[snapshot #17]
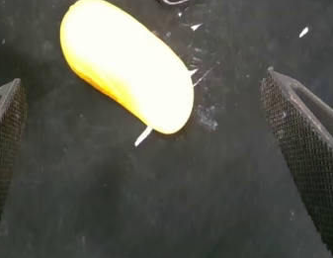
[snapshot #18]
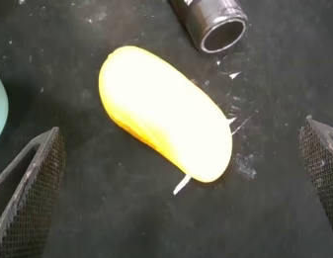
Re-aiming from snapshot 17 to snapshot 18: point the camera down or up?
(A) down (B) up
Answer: (B) up
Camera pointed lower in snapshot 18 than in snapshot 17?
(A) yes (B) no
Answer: (B) no
